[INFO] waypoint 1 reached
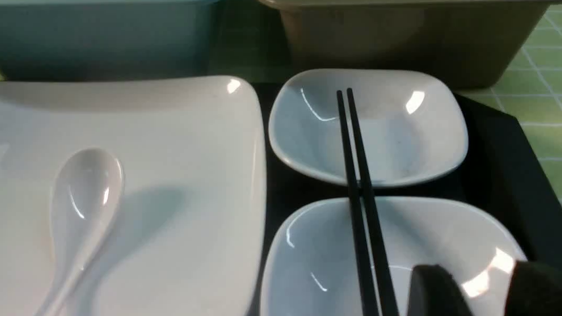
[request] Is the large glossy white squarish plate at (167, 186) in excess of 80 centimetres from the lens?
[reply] no
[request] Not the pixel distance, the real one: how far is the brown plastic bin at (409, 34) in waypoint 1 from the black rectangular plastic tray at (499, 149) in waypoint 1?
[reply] Straight line: 10.7 centimetres.
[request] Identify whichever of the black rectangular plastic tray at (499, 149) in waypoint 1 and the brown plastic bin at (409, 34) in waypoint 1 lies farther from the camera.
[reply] That's the brown plastic bin.
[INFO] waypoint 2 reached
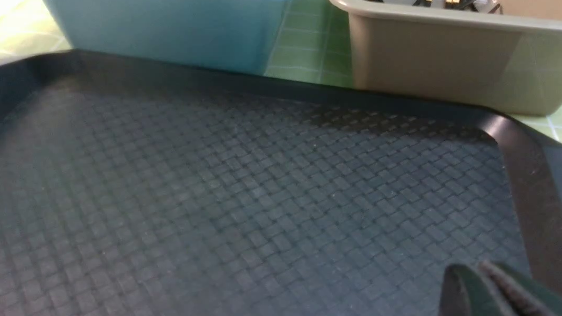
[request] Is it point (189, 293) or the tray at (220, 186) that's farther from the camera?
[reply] The tray at (220, 186) is further.
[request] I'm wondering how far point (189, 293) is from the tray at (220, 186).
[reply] About 8.2 centimetres, straight-line.
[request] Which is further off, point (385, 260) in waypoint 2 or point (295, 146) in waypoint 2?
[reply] Point (295, 146) in waypoint 2 is the more distant one.
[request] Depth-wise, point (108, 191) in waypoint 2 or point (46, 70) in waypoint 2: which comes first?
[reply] Point (108, 191) in waypoint 2 is the nearer one.
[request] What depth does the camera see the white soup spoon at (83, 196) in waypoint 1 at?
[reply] Roughly 31.6 centimetres from the viewpoint.
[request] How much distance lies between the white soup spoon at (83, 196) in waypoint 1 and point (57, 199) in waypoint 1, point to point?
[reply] My estimate is 1.6 centimetres.
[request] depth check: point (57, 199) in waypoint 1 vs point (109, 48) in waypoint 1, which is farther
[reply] Point (109, 48) in waypoint 1 is further away.
